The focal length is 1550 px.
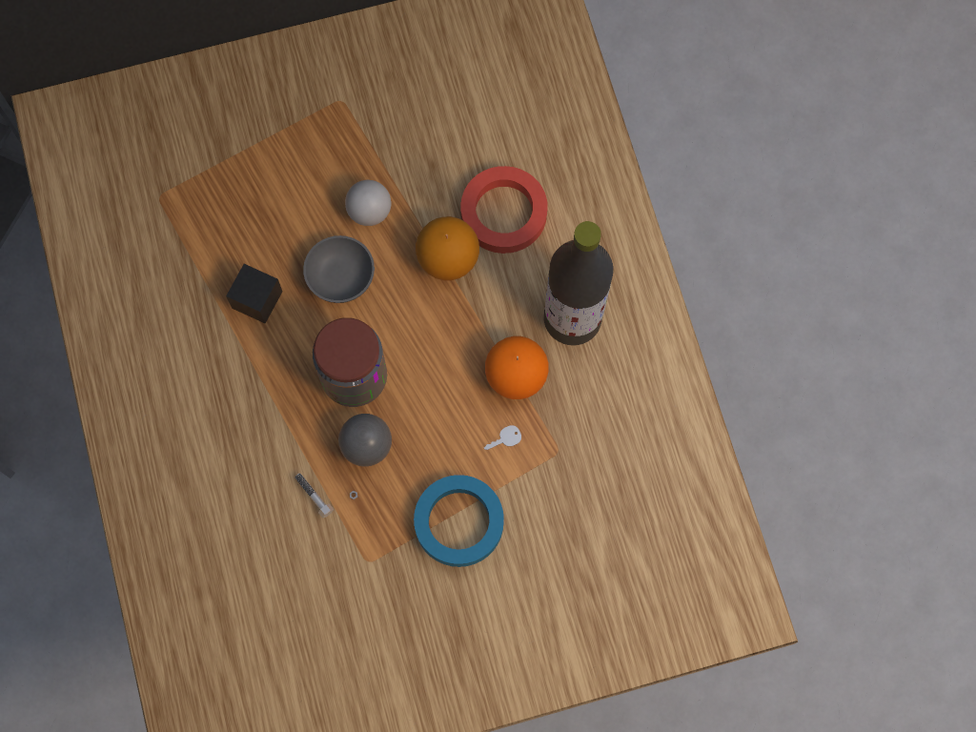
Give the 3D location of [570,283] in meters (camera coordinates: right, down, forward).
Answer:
(0.097, -0.097, 1.818)

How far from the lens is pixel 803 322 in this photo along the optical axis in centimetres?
297.4

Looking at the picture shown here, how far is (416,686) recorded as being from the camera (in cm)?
188.8

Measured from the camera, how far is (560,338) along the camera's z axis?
1997 mm

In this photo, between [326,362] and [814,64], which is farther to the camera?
[814,64]

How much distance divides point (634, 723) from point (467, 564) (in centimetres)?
97.2

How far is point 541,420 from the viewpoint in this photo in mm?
1982

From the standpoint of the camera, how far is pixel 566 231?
2.056 metres

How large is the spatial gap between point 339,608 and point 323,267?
44.7 centimetres

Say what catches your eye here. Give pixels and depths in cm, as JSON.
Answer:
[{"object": "ball", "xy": [368, 202], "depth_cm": 200.3}]

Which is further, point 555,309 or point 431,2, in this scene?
point 431,2

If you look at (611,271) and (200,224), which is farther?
(200,224)

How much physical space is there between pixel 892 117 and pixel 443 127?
1334mm

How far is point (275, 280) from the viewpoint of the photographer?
1.982 meters

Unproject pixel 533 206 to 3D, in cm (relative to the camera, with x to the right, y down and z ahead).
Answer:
(6.0, -21.0, 204.0)

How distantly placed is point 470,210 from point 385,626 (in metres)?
0.552

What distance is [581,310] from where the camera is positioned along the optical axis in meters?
1.873

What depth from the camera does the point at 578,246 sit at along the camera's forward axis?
1741 millimetres
